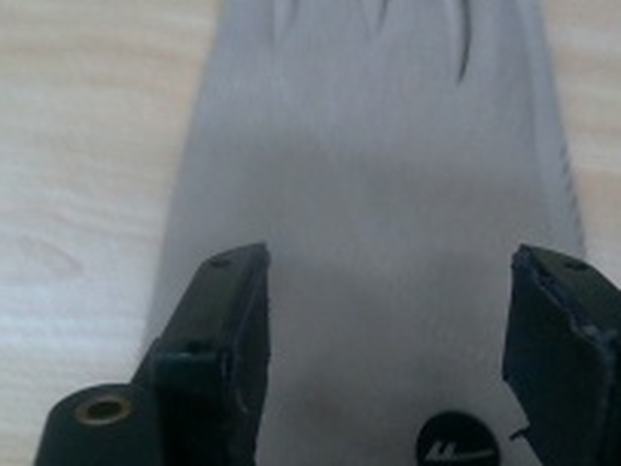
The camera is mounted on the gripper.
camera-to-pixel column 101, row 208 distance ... 14.9 centimeters.
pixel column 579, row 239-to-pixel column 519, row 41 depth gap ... 2.8 centimeters.
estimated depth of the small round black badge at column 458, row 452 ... 12.3 centimeters.
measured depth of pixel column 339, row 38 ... 17.5 centimeters.
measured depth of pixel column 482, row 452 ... 11.9 centimeters.
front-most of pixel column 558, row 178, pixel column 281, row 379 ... Pixel column 281, row 379.
